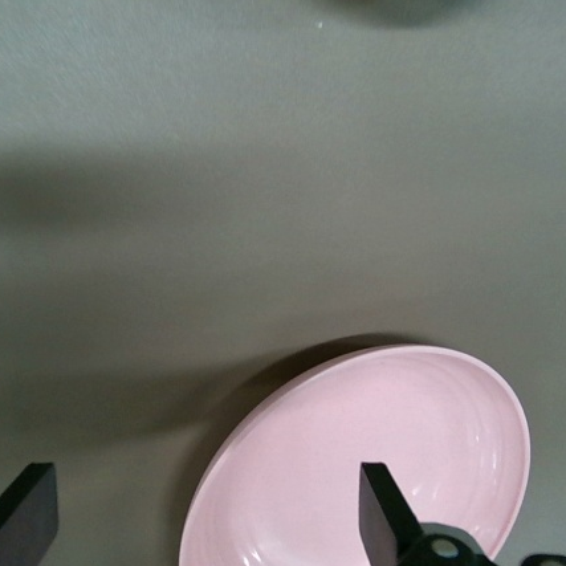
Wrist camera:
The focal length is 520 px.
fingertip distance (the pink plate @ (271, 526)) (centimeters) = 12.4
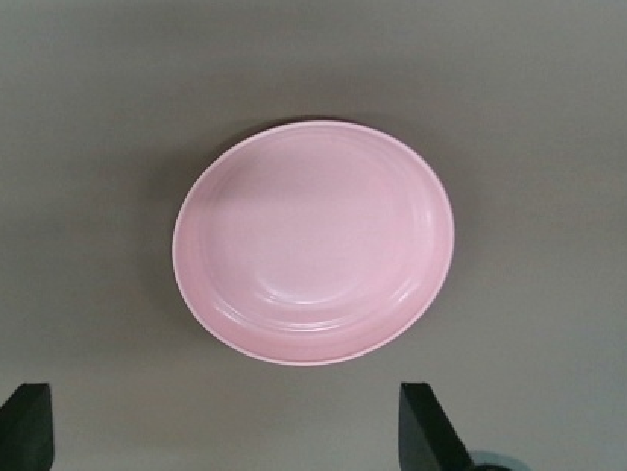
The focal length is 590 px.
fingertip distance (the pink plate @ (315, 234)) (centimeters) = 27.4
